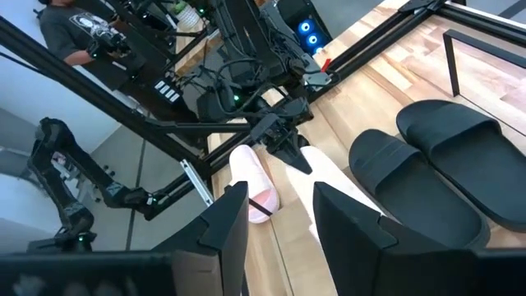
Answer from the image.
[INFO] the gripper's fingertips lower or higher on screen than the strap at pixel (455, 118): Lower.
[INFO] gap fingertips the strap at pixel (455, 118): 369 millimetres.
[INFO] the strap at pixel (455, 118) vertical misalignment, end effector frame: 39 millimetres down.
